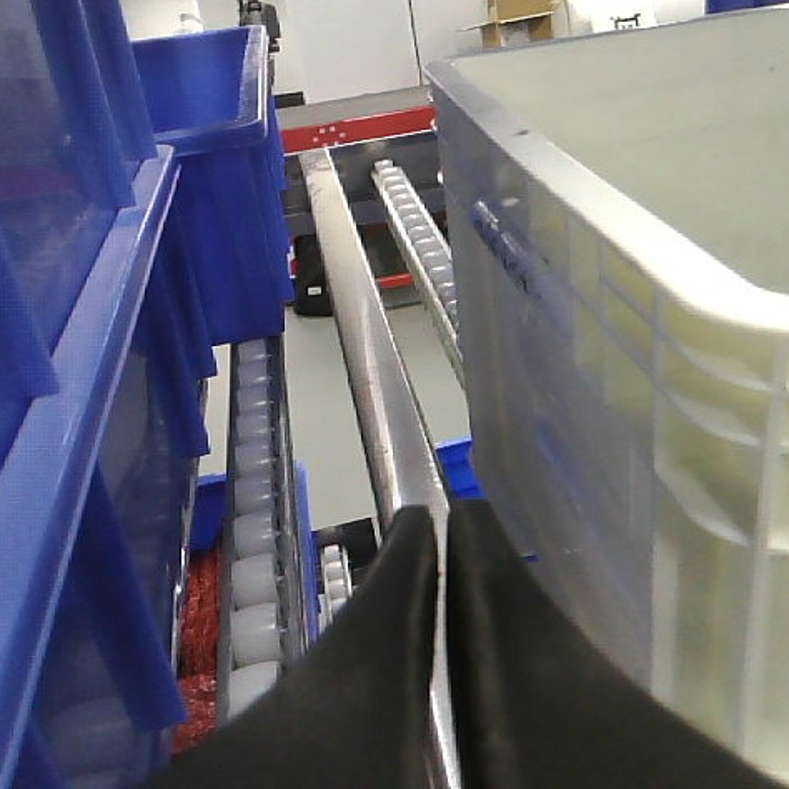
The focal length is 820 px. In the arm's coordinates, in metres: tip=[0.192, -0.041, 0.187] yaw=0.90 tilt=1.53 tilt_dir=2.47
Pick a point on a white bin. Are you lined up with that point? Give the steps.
White bin: pixel (728, 423)
Going straight down, the gripper lands at: (470, 766)
Offset right in the image ~ 0.057 m
Offset up in the image ~ 0.043 m
Image right, in the arm's axes = (cos(yaw), sin(yaw)) = (cos(0.90), sin(0.90)) = (0.622, 0.783)
Image up, in the arm's axes = (-sin(yaw), cos(yaw)) = (-0.783, 0.622)
Move = offset right * image right + offset up * image up = 0.057 * (0.622, 0.783) + 0.043 * (-0.783, 0.622) = (0.002, 0.071) m
Target = tip + move = (0.192, -0.041) + (0.002, 0.071) = (0.194, 0.030) m
Length of the move = sqrt(0.002**2 + 0.071**2) = 0.071 m
Lined up (within 0.02 m)? 0.071 >= 0.02, so no
